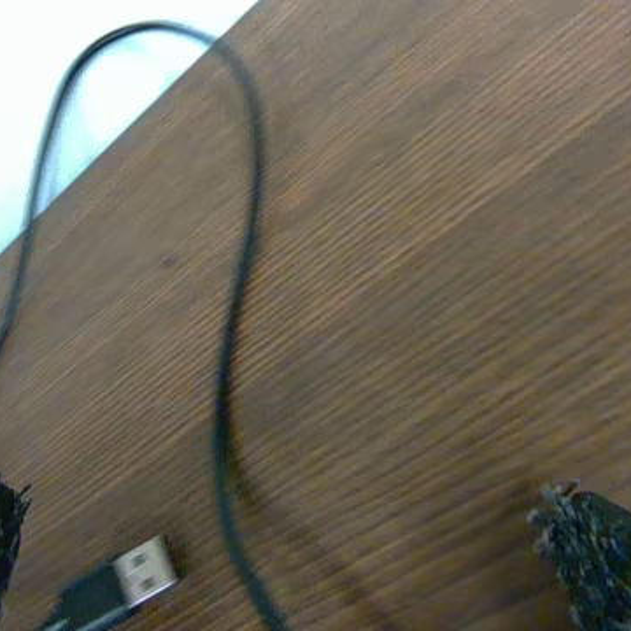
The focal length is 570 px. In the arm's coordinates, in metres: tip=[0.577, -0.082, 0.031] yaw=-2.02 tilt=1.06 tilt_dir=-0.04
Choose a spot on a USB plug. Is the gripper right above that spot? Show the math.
USB plug: pixel (99, 603)
Going straight down, the gripper lands at: (390, 537)
Offset right in the image ≈ -0.078 m
Offset up in the image ≈ -0.015 m
Image right, in the arm's axes = (cos(yaw), sin(yaw)) = (cos(-2.02), sin(-2.02)) = (-0.434, -0.901)
Image up, in the arm's axes = (-sin(yaw), cos(yaw)) = (0.901, -0.434)
Move = offset right × image right + offset up × image up = -0.078 × (-0.434, -0.901) + (-0.015) × (0.901, -0.434) = (0.020, 0.077) m
Target = tip + move = (0.577, -0.082) + (0.020, 0.077) = (0.597, -0.005) m
Length of the move = √(0.020² + 0.077²) = 0.080 m
Lined up (within 0.02 m)? 0.080 ≥ 0.02, so no
